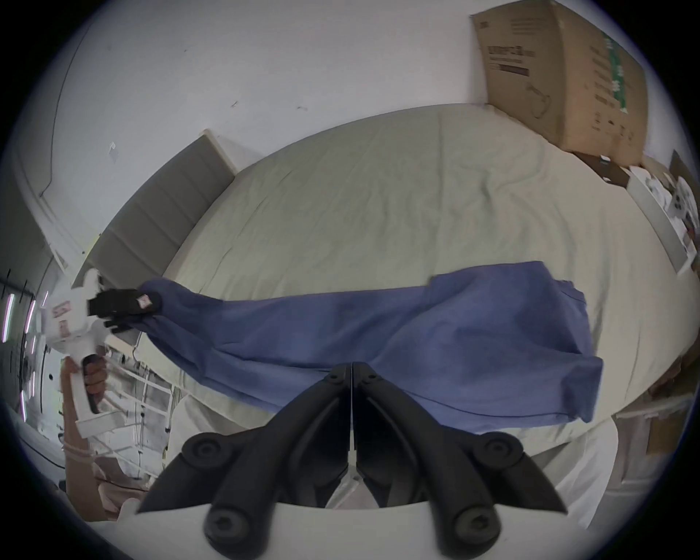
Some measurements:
> Would the point at 379,291 be farther from the viewpoint than the point at 404,368? Return a boolean.
true
> Would the point at 222,430 be farther from the viewpoint than the point at 446,386? Return a boolean.
true
> Would the point at 305,133 be farther from the viewpoint than the point at 306,344? Return a boolean.
true
> Is it more than 10cm from the camera to the point at 428,213? Return a boolean.
true
> Find the distance between the point at 305,133 and the point at 306,344. [centimetres]
112.0
> What is the distance between the point at 379,291 and the point at 446,386, measured point to point? [centimetres]
13.5
